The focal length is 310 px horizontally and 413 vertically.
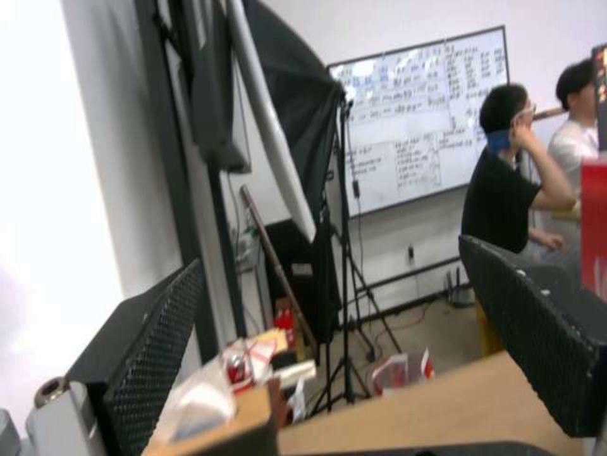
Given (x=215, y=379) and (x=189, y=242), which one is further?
(x=189, y=242)

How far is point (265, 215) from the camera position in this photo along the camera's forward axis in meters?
2.607

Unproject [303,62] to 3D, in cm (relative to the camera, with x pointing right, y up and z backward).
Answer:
(0.3, 44.7, -109.1)

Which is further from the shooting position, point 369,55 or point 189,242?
point 369,55

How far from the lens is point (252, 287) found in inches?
63.48

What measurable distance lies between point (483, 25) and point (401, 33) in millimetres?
693

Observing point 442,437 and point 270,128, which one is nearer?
point 442,437

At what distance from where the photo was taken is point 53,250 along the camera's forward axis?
0.489 meters

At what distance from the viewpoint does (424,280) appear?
2813 millimetres

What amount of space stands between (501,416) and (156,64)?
747 millimetres

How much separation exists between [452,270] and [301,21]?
2052 mm

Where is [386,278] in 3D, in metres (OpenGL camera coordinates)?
(0.744, -0.322, -2.758)

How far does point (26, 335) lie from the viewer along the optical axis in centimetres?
49.6

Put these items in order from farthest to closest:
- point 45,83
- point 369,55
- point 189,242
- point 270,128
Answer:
point 369,55 → point 270,128 → point 189,242 → point 45,83

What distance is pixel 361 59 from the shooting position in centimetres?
235.4

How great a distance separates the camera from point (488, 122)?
59.66 inches

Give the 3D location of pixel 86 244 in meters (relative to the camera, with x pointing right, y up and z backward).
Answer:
(-0.350, -0.017, -0.494)

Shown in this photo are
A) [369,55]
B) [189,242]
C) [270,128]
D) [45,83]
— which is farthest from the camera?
[369,55]

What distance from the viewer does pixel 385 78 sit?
238.1 cm

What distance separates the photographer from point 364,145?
240.1 cm

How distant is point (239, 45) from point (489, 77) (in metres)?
2.380

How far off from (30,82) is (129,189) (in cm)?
19.7

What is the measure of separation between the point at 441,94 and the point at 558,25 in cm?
112.7
